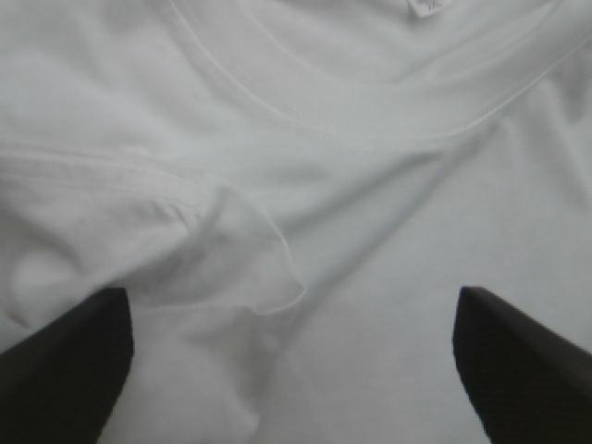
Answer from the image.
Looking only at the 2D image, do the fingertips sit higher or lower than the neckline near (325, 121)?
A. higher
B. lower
B
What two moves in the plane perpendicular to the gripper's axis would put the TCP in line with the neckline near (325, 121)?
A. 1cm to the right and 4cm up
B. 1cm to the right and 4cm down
A
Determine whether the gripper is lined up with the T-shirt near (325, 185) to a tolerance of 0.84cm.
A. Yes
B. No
B
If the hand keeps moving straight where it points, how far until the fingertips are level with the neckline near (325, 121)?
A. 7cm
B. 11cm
A
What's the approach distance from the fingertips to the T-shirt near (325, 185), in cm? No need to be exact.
6cm
